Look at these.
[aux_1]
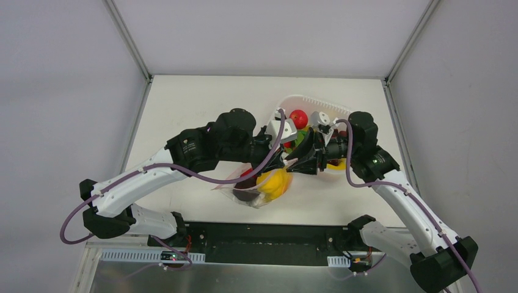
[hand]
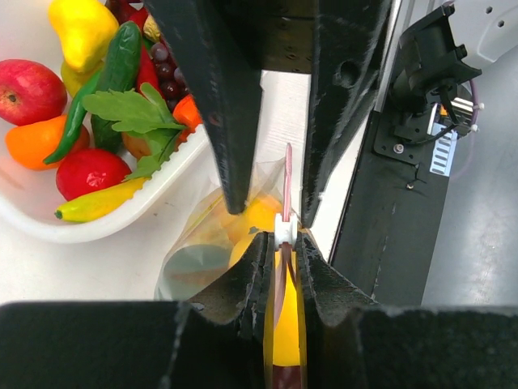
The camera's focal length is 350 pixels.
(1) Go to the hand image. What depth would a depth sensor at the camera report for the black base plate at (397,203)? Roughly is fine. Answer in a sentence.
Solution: The depth of the black base plate at (397,203) is 0.47 m.
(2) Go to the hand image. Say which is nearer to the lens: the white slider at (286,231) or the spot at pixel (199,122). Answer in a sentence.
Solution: Between the spot at pixel (199,122) and the white slider at (286,231), the nearer to the camera turns out to be the white slider at (286,231).
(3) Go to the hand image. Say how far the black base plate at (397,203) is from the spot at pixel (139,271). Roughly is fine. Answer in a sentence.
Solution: The distance separating the black base plate at (397,203) and the spot at pixel (139,271) is roughly 0.35 m.
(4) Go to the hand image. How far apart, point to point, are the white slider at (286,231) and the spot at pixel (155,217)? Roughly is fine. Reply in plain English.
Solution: Straight-line distance, the white slider at (286,231) to the spot at pixel (155,217): 0.36 m.
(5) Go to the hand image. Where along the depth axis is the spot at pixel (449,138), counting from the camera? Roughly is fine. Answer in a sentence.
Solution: The spot at pixel (449,138) has a depth from the camera of 0.49 m.
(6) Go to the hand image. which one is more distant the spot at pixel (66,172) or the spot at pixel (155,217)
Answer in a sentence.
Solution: Of the two, the spot at pixel (66,172) and the spot at pixel (155,217), the farther is the spot at pixel (155,217).
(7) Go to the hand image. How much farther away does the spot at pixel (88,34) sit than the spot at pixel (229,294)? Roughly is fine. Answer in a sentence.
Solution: The spot at pixel (88,34) is more remote from the camera than the spot at pixel (229,294) by 0.34 m.
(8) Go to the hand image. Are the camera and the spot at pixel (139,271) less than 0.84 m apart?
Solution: Yes.
